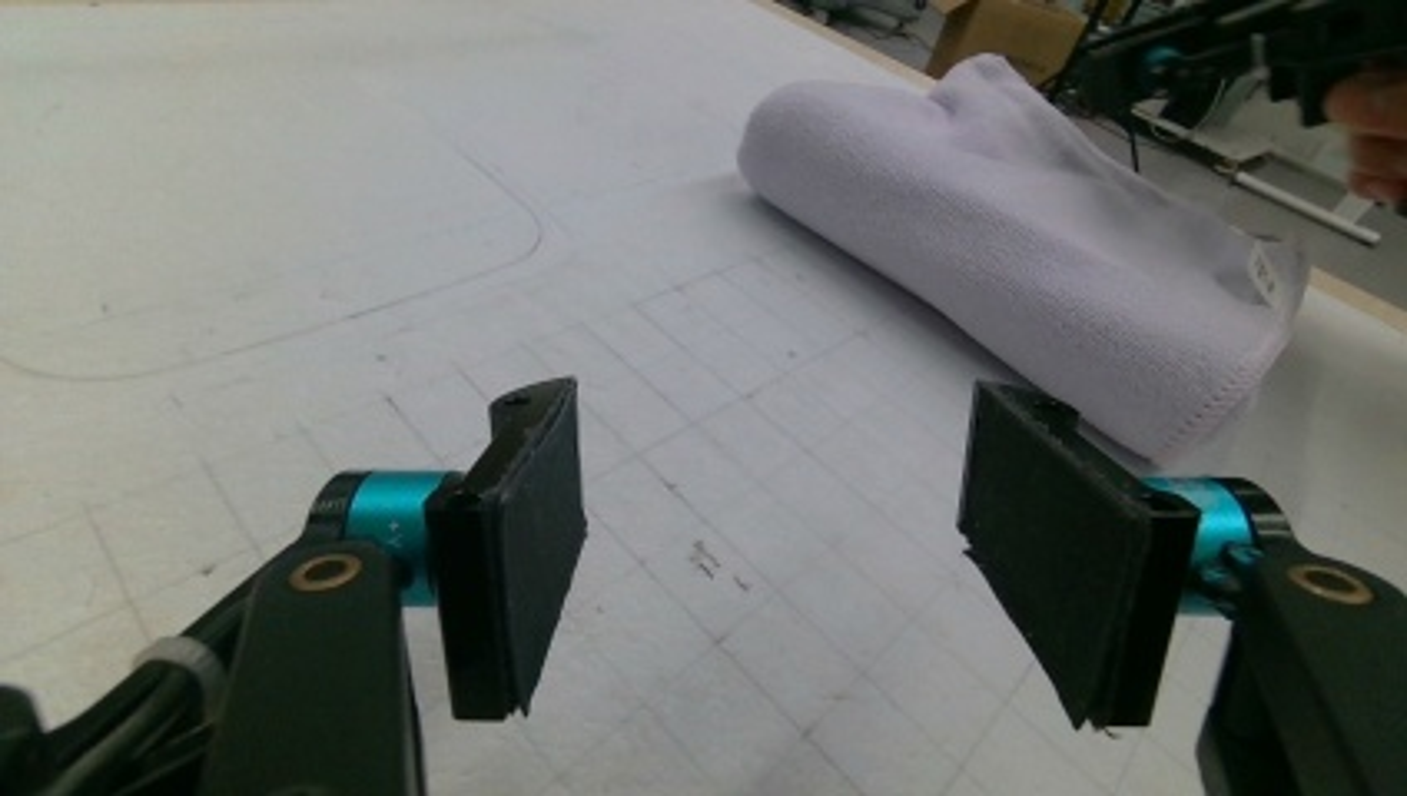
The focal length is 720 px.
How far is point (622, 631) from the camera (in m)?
0.143
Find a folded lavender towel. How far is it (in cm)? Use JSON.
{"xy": [1027, 250], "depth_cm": 22.6}
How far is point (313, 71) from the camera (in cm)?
29.1
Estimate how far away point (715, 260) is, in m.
0.253
